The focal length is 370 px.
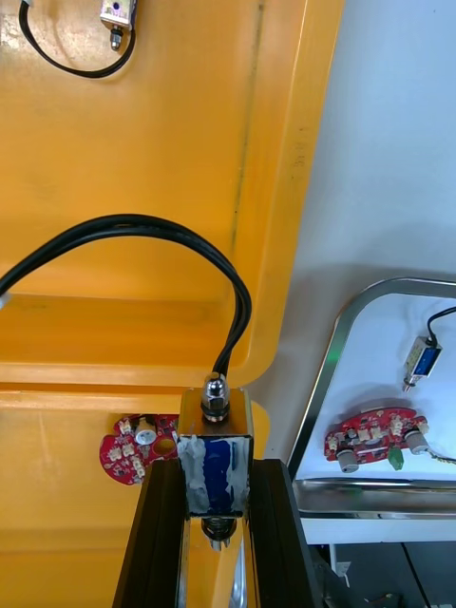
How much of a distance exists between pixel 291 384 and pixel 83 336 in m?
0.174

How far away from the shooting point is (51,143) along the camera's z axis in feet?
0.686

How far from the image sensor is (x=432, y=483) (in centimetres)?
38.5

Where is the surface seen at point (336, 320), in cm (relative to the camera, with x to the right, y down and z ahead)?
(7.8, 1.7, 24.8)

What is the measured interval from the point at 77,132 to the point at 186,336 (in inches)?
5.25

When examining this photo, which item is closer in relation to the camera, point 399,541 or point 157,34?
point 157,34

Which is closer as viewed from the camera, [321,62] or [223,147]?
[321,62]

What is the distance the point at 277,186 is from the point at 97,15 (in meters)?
0.126

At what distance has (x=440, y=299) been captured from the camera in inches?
10.98

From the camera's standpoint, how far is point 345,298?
0.904 feet

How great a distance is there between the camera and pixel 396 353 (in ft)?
0.986

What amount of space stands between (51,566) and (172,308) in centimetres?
33.5

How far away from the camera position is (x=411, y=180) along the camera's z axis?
237mm

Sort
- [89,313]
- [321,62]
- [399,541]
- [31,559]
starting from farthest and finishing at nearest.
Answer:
[399,541] > [31,559] > [89,313] > [321,62]

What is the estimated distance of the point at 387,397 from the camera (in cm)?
32.3

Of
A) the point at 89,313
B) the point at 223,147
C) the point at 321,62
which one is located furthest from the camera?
the point at 89,313

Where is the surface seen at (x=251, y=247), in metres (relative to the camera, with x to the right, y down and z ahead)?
(0.018, -0.026, 0.204)

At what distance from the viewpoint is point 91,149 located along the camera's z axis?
0.695 ft

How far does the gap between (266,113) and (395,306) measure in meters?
0.175

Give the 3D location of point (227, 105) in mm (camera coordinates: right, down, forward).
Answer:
(5, -105, 207)

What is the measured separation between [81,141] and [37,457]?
271 millimetres

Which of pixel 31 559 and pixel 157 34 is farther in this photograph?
pixel 31 559

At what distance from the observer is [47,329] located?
22.7 cm
